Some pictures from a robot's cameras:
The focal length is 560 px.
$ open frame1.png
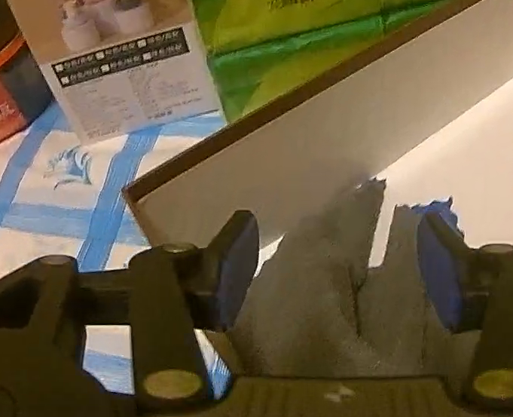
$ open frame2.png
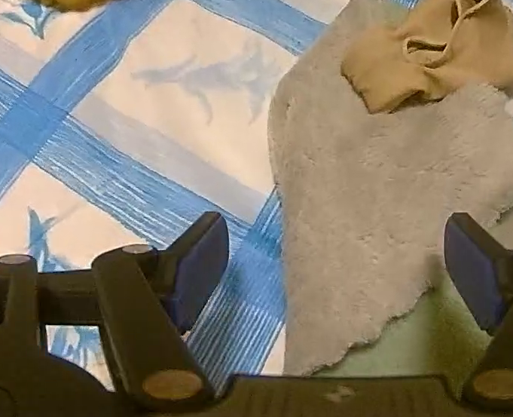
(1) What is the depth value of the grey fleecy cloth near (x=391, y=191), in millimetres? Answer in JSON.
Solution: {"estimate_mm": 201}
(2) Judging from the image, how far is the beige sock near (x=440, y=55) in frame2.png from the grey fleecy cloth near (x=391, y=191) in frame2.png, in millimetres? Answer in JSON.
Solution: {"estimate_mm": 70}
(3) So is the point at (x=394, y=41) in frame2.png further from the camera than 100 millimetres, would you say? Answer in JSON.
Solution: {"estimate": true}
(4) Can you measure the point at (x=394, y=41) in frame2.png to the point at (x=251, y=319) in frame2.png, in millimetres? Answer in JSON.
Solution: {"estimate_mm": 129}
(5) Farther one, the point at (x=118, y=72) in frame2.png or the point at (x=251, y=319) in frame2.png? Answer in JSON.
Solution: {"estimate": "point at (x=118, y=72) in frame2.png"}
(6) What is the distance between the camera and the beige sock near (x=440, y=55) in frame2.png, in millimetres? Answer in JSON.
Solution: {"estimate_mm": 225}
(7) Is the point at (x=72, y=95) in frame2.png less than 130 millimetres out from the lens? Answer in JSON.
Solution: {"estimate": false}
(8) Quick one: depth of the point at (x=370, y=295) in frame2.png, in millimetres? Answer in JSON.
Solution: {"estimate_mm": 185}
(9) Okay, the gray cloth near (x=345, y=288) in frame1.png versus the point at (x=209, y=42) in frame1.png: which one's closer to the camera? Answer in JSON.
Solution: {"estimate": "gray cloth near (x=345, y=288) in frame1.png"}
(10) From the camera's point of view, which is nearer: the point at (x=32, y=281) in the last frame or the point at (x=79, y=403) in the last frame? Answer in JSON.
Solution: {"estimate": "point at (x=79, y=403) in the last frame"}
